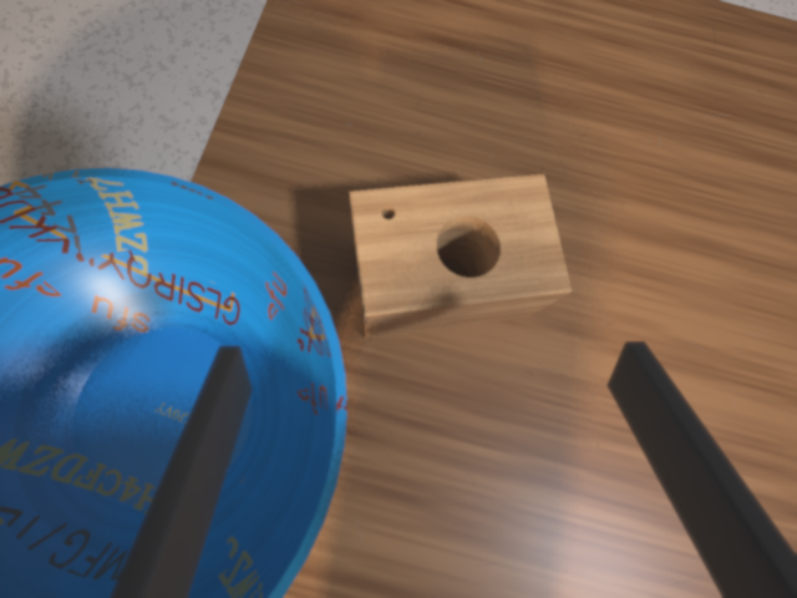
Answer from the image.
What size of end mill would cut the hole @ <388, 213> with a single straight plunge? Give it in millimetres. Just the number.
5
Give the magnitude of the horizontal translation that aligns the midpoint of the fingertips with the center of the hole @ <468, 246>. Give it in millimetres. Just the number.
46
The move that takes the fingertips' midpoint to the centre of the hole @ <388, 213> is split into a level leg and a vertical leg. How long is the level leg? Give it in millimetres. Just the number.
54
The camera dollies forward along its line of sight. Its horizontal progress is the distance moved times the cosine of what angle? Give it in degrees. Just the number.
75
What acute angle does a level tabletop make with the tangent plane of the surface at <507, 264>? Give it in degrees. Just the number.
0
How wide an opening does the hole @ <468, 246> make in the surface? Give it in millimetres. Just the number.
21
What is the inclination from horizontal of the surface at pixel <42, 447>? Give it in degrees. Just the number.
38
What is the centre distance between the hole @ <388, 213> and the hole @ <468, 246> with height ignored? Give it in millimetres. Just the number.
28
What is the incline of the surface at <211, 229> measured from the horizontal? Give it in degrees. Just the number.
66
